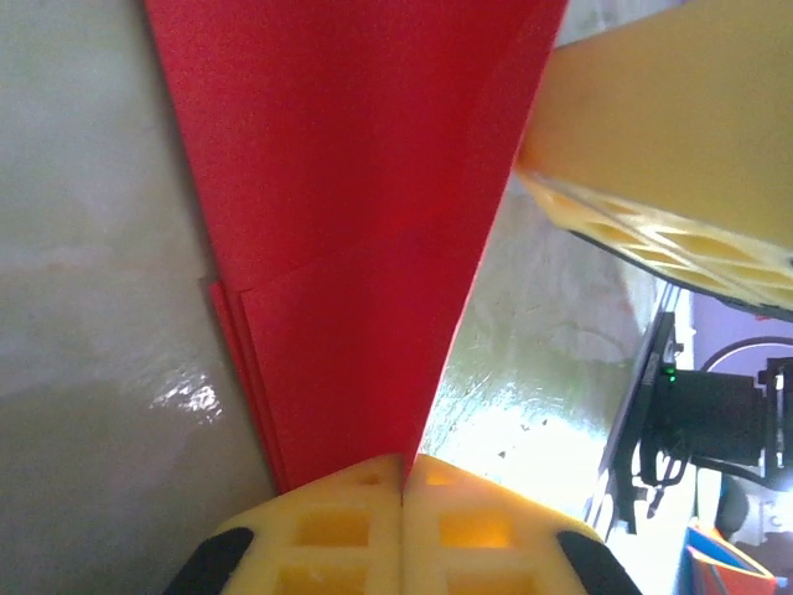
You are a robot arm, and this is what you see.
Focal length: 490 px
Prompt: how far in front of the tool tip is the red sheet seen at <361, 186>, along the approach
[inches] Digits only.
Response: 0.9

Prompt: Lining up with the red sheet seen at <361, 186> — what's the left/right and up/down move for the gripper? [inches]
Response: left 0.3, up 1.8

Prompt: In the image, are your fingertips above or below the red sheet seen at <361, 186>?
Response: below

